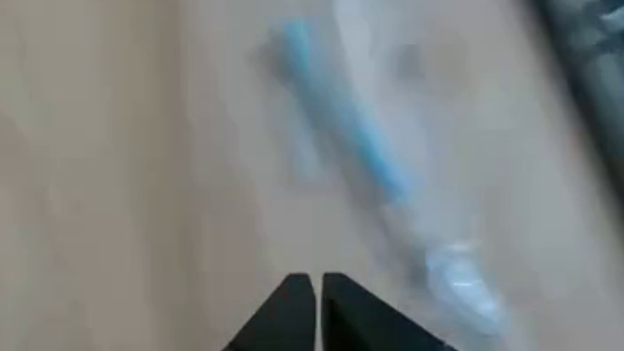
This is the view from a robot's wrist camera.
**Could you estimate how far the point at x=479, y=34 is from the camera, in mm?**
The point at x=479, y=34 lies at roughly 385 millimeters from the camera.

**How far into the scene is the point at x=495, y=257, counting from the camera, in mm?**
From the viewpoint of this photo, the point at x=495, y=257 is 299 millimeters away.

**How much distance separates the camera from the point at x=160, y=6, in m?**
From where the picture was taken, the point at x=160, y=6 is about 0.221 meters away.

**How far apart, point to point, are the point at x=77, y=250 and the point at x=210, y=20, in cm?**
The point at x=210, y=20 lies at a distance from the point at x=77, y=250 of about 11.5 centimeters.

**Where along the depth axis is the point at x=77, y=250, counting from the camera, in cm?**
The point at x=77, y=250 is at a depth of 16.4 centimeters.

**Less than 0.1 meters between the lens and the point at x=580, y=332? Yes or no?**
No.

